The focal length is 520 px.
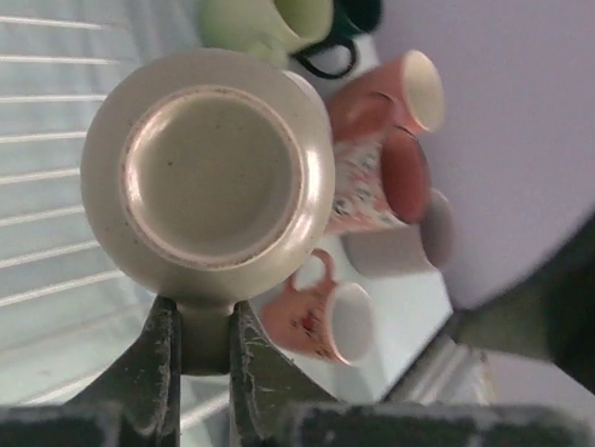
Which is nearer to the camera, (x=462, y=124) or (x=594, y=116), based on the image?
(x=594, y=116)

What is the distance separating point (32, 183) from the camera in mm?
333

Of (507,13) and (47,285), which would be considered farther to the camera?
(507,13)

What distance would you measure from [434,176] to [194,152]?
0.70m

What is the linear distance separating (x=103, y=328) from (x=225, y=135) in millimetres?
296

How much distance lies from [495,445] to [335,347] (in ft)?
1.31

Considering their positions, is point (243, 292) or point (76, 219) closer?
point (243, 292)

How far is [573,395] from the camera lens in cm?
78.9

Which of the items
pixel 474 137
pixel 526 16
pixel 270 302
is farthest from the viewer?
pixel 474 137

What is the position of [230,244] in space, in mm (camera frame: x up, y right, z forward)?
(-4, -15, 111)

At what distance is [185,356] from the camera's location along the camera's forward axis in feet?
0.30

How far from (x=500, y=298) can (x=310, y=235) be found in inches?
5.40

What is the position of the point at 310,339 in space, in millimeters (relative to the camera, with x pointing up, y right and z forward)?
(-96, 9, 433)

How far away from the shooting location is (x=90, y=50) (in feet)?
1.25

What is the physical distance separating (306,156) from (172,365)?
0.169ft

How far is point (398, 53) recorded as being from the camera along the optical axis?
738 millimetres

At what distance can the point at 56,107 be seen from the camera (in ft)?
1.16

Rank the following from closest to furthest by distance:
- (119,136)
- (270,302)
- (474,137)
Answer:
(119,136)
(270,302)
(474,137)

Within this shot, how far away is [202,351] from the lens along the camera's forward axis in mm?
97

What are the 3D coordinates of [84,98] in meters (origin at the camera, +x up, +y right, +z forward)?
(0.093, -0.159, 0.372)

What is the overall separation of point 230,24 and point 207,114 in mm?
368

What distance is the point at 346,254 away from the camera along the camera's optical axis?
604mm

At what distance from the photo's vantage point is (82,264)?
35.4 cm
